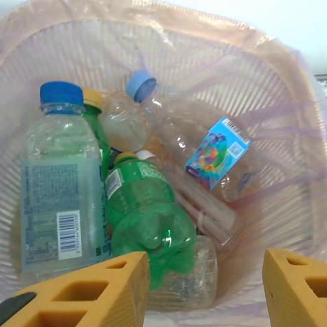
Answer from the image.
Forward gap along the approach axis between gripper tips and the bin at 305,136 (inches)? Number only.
5.3
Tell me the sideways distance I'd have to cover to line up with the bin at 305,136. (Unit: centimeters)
8.1 to the right
